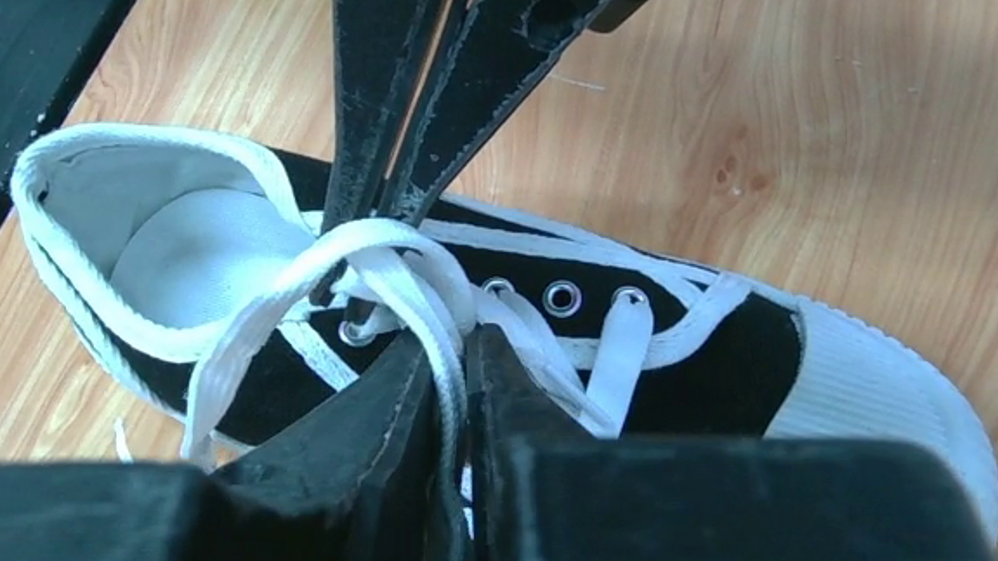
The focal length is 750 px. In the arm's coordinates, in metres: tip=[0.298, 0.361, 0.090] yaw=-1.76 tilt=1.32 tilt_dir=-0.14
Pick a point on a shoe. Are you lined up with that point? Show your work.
Shoe: at (184, 254)
Spot straight below the gripper: (457, 336)
Offset right in the picture ~ -0.089 m
Offset up in the picture ~ 0.042 m
Picture right, in the arm's axes = (cos(yaw), sin(yaw)) = (cos(-1.76), sin(-1.76)) = (-0.188, -0.982)
Picture up, in the arm's axes = (-sin(yaw), cos(yaw)) = (0.982, -0.188)
Move = offset right * picture right + offset up * picture up = -0.089 * (-0.188, -0.982) + 0.042 * (0.982, -0.188) = (0.058, 0.080) m
Goal = tip + move = (0.298, 0.361) + (0.058, 0.080) = (0.356, 0.441) m
Length of the move = sqrt(0.058**2 + 0.080**2) = 0.099 m
Lined up (within 0.02 m)? 0.099 >= 0.02, so no
